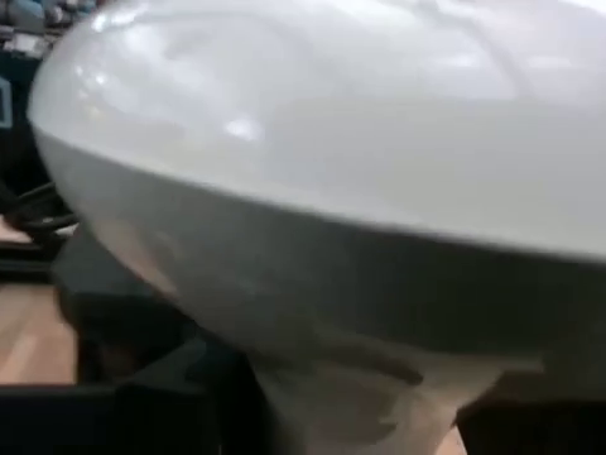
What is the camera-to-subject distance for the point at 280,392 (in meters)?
0.071

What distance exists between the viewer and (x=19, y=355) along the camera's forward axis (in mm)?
413

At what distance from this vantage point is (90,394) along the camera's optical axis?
0.035 m

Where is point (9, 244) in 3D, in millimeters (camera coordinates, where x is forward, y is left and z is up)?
(490, 344, -20)

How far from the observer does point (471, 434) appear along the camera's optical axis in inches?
3.17

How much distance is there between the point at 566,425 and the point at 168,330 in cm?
17.4

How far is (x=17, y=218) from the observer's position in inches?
18.60

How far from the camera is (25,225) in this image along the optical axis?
1.560 ft

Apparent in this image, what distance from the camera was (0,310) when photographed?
464 mm

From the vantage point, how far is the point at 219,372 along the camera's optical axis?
0.062 meters

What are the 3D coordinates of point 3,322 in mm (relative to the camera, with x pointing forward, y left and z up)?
(447, 321, -102)

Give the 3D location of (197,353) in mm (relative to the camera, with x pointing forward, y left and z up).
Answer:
(67, 17, -21)

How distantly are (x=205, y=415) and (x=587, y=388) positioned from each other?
5.2 centimetres

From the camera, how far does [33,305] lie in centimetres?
48.3
